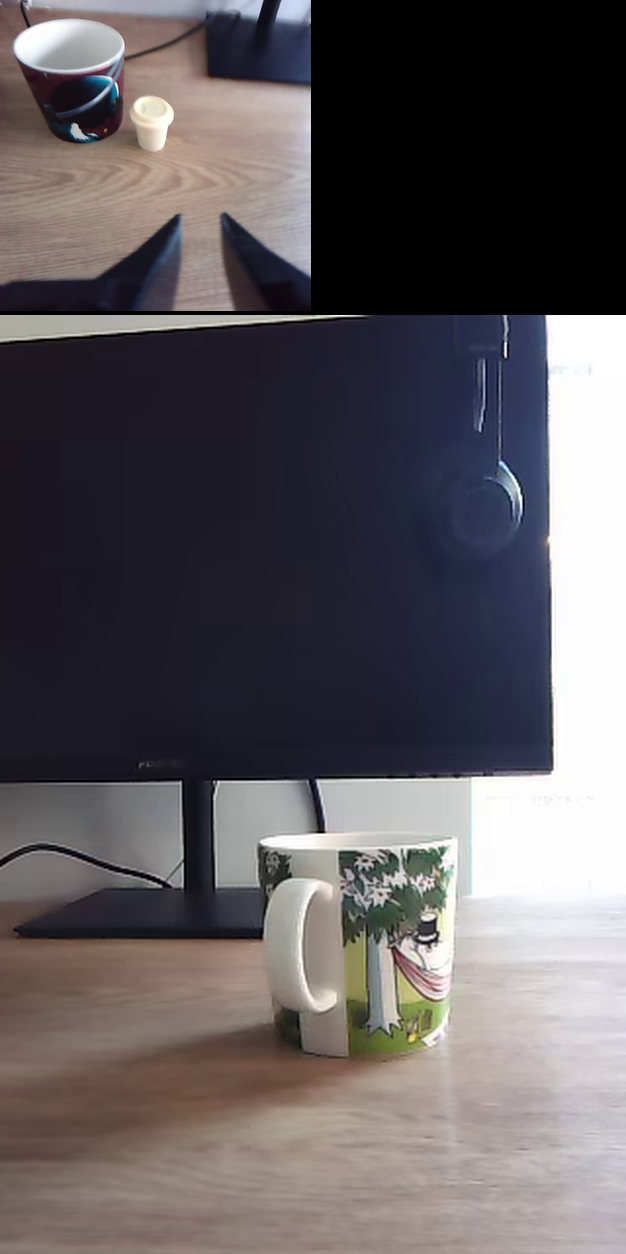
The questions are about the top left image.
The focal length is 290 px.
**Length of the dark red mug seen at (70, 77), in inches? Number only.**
4.2

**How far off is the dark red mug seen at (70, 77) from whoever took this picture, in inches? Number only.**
8.4

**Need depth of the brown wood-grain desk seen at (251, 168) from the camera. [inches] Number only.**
10.7

